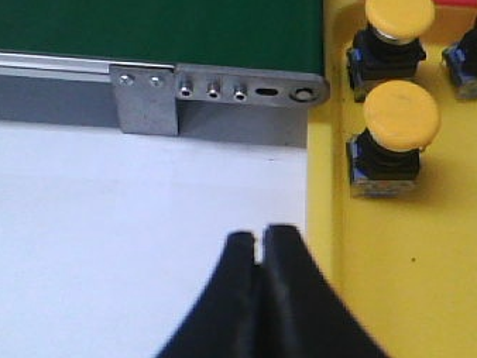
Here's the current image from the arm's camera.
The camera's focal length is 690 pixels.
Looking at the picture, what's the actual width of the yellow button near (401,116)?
3.6 cm

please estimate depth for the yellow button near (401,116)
33.7 cm

